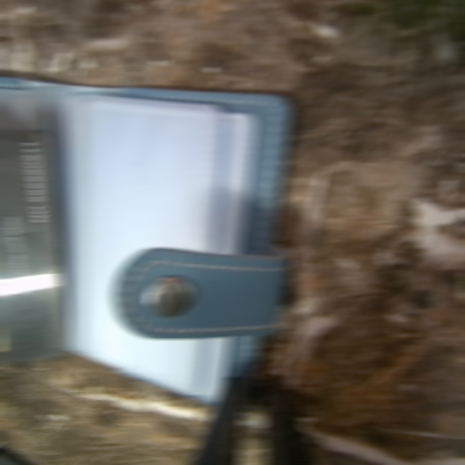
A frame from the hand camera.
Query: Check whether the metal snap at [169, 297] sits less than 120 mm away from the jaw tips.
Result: Yep.
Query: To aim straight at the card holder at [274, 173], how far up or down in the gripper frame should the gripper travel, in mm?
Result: 70 mm up.
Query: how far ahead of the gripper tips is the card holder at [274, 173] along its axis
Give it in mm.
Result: 16 mm.
